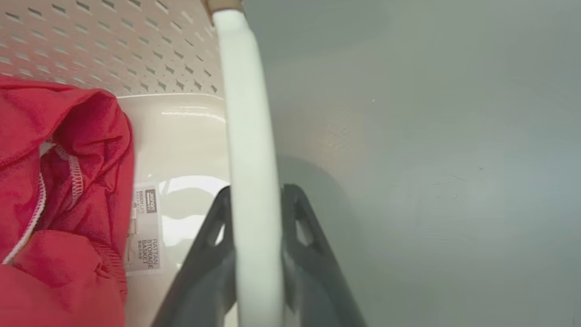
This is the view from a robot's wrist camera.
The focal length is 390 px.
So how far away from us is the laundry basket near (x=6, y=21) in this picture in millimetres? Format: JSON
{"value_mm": 185}
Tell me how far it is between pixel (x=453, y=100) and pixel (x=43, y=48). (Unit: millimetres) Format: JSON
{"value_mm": 223}
